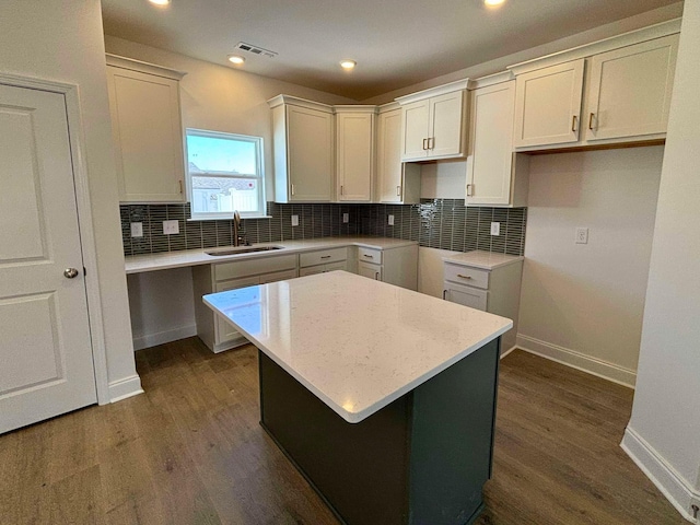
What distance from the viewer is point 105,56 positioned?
2332mm

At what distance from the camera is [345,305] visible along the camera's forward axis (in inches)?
67.6

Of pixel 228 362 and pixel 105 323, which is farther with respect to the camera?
pixel 228 362

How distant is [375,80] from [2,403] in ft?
13.2

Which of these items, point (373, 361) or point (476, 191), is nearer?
point (373, 361)

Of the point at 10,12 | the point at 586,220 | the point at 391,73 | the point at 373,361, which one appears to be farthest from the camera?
the point at 391,73

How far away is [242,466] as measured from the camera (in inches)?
71.9

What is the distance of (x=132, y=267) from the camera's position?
99.4 inches

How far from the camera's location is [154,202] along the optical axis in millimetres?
2840

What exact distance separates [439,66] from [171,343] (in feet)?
12.1

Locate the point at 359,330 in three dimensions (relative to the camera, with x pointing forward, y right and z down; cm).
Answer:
(140, 4, 27)

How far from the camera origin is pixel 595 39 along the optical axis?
259 centimetres

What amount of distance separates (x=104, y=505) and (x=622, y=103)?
3644 mm

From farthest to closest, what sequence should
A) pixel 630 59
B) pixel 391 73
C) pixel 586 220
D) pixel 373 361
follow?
pixel 391 73
pixel 586 220
pixel 630 59
pixel 373 361

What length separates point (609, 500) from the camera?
5.33 feet

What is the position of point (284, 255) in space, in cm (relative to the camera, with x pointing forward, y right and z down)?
(339, -64, -7)

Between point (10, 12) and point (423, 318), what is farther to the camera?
point (10, 12)

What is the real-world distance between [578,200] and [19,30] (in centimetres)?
378

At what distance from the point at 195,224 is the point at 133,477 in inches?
87.5

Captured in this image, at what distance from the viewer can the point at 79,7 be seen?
1.99m

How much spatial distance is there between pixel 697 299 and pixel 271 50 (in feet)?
10.9

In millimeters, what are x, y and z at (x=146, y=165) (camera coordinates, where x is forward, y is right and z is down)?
(2762, -1623, -770)

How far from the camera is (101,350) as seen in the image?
2.30 metres
